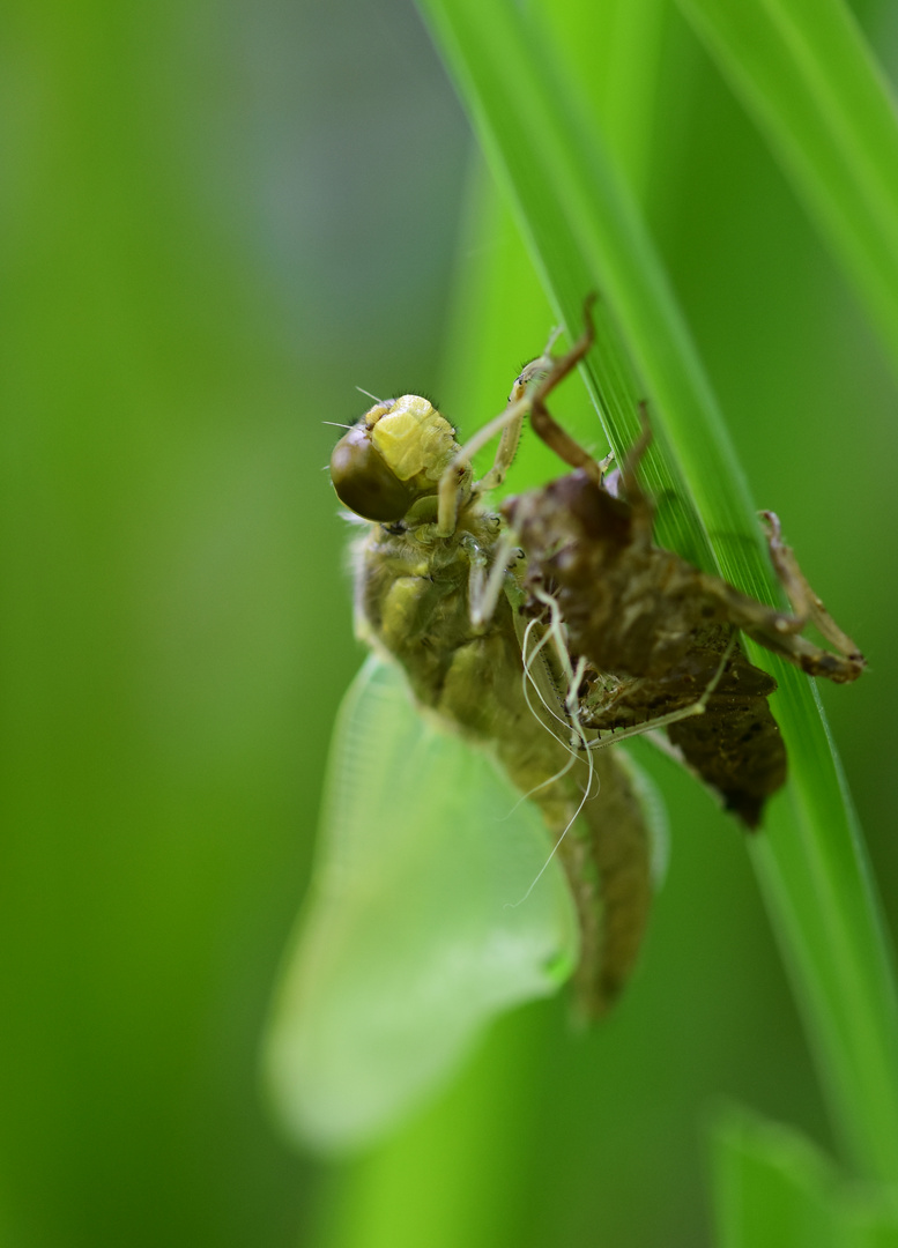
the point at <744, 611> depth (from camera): 2.3 inches.
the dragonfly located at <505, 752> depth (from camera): 3.2 inches.
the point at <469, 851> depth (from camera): 3.4 inches.
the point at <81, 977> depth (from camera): 4.2 inches.
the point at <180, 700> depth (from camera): 4.6 inches.
